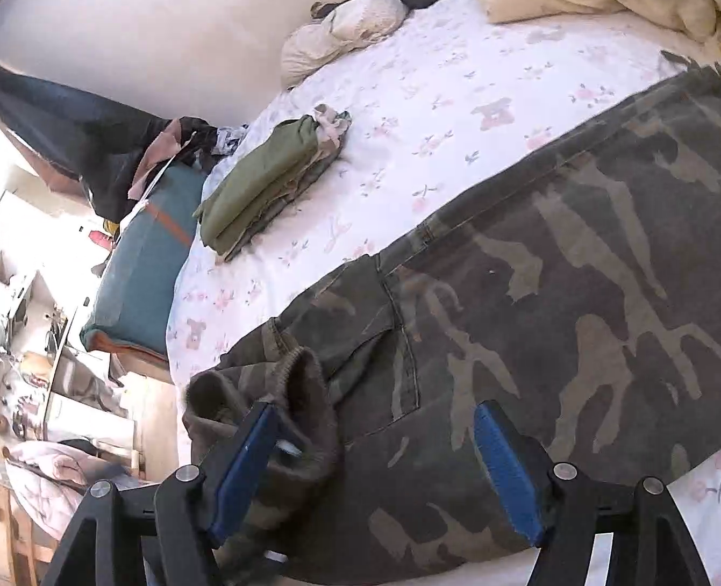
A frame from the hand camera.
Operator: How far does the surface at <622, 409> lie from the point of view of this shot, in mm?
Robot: Roughly 134 millimetres.
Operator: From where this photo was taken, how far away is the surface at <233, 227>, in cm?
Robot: Roughly 52 centimetres.
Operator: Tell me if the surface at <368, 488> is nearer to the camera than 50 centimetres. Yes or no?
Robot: Yes.
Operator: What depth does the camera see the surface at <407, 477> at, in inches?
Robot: Roughly 8 inches.
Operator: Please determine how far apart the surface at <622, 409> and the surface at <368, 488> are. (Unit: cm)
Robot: Roughly 19 centimetres.
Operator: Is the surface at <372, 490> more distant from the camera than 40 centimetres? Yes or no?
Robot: No.
